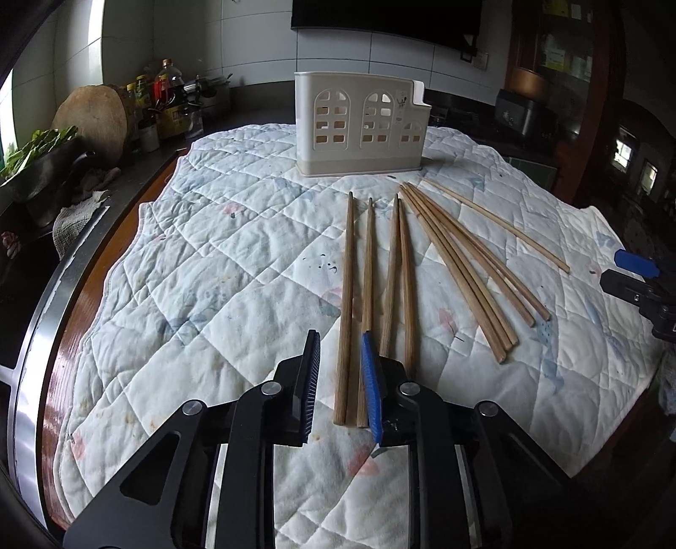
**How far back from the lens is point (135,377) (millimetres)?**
125 millimetres

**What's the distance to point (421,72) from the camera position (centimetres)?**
94.1 centimetres

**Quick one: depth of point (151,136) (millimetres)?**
539 millimetres

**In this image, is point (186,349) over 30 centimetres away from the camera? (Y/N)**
N

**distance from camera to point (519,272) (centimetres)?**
21.3 centimetres

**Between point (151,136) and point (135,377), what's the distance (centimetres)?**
75.8 centimetres

